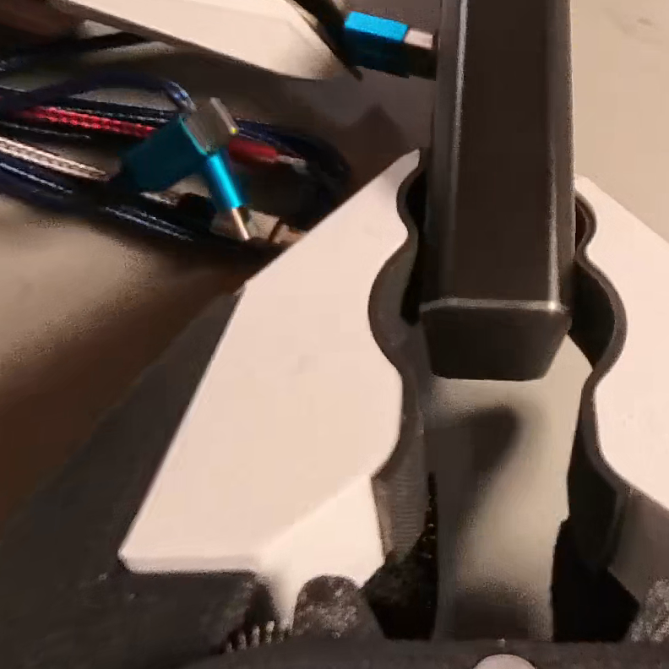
Of the point at 106,629 and the point at 150,109, the camera is farther from the point at 150,109.
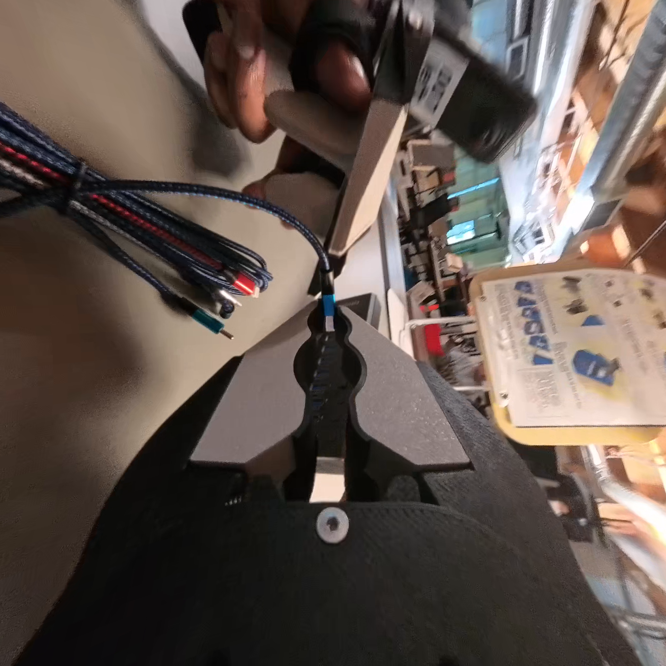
Of the point at 145,171 and the point at 183,548, the camera is farther from the point at 145,171.
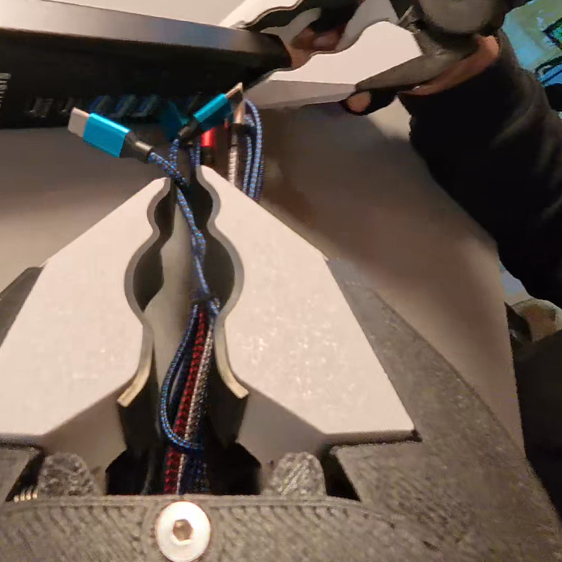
Of the point at 337,219 and the point at 271,376, the camera is farther from the point at 337,219.
